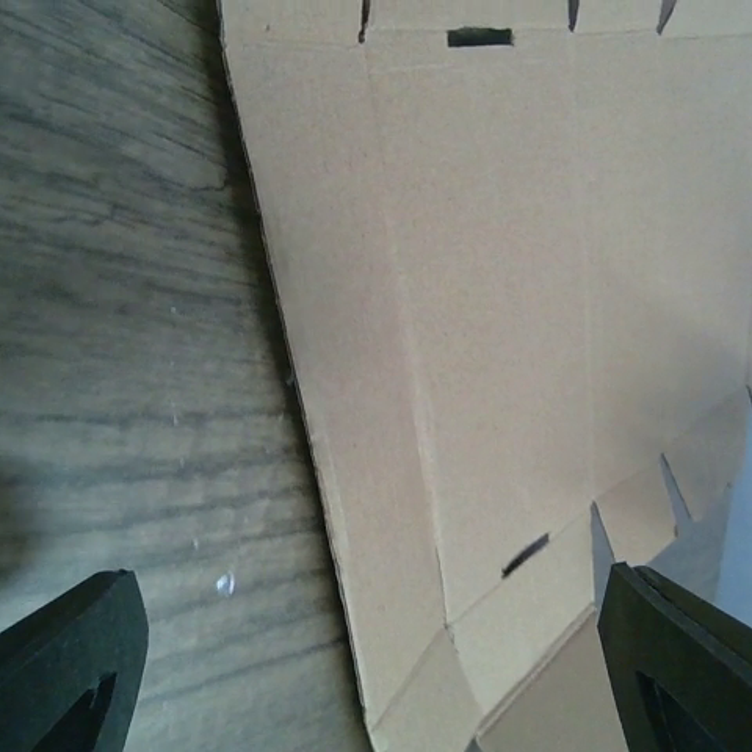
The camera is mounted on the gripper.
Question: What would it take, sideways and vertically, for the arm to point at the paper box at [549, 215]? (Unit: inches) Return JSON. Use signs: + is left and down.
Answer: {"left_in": -2.5, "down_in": -1.3}

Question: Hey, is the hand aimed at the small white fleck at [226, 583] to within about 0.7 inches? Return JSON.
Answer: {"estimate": false}

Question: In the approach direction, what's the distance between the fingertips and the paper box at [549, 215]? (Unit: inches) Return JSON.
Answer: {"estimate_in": 6.0}

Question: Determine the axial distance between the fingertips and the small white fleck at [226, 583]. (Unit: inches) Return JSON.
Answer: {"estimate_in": 1.2}

